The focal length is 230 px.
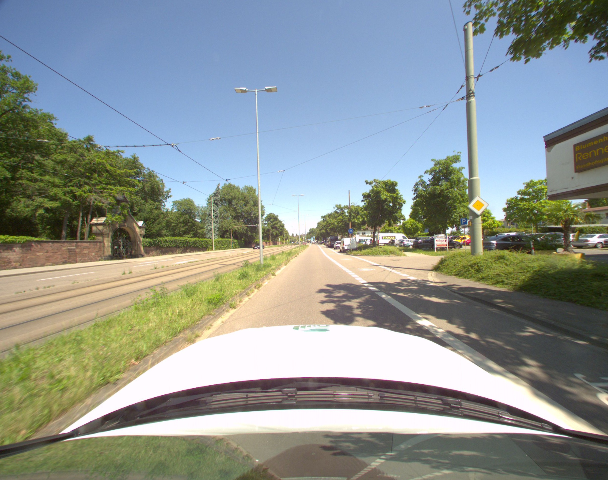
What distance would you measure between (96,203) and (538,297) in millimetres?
30215

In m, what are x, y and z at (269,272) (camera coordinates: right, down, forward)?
(-1.77, 1.51, 10.36)

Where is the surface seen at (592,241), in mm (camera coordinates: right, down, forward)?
(27229, 262, 21823)

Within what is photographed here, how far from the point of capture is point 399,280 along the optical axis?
349 inches

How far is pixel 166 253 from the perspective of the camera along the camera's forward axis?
31.2 m

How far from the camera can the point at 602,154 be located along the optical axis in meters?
10.4

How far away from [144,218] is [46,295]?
882 inches

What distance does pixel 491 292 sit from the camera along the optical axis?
623 centimetres

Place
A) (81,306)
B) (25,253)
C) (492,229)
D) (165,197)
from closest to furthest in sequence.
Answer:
(81,306), (25,253), (165,197), (492,229)

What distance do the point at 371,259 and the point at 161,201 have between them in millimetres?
31022

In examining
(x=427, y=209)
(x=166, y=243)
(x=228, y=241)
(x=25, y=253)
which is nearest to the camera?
(x=25, y=253)

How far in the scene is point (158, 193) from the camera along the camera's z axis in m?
30.8

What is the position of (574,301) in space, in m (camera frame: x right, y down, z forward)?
(5.81, 1.35, 4.97)

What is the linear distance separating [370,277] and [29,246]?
23376mm

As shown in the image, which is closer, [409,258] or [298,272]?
[298,272]

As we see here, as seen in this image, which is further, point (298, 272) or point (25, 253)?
point (25, 253)

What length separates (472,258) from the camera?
8.91 m

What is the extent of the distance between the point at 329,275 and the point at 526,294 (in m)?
6.34

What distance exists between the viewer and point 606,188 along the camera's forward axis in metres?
10.4

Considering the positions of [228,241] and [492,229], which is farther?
[228,241]

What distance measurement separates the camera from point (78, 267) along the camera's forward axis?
53.5 ft

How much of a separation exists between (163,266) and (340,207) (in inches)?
1516

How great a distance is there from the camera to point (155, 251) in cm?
2882
